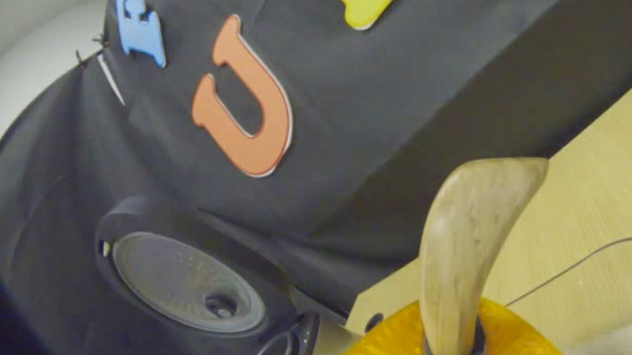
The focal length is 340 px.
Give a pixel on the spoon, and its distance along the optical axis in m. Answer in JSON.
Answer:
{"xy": [469, 234], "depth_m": 0.083}

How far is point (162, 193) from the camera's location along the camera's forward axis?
1.027 m

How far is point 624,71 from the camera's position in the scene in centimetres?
32.6

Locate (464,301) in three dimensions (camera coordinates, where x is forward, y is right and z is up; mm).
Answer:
(84, 39, -40)

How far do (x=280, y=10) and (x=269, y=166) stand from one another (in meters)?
0.383

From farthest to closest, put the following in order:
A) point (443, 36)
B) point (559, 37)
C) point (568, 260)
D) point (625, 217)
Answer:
point (443, 36) > point (559, 37) > point (568, 260) > point (625, 217)

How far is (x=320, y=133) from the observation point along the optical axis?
26.06 inches

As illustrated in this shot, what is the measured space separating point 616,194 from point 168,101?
3.296 feet

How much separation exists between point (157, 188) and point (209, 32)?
58.0 cm

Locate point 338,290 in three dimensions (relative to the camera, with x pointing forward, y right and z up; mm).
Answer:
(990, 49, -381)

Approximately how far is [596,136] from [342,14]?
449 millimetres

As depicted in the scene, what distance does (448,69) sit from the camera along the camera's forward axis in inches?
18.30

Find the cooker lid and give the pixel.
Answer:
(189, 280)

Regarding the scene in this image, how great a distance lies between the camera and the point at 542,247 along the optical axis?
0.328m

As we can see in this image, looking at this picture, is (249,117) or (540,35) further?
(249,117)

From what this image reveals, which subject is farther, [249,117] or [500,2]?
[249,117]

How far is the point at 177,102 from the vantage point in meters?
0.860

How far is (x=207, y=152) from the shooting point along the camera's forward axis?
890 mm

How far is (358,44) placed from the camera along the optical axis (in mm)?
520
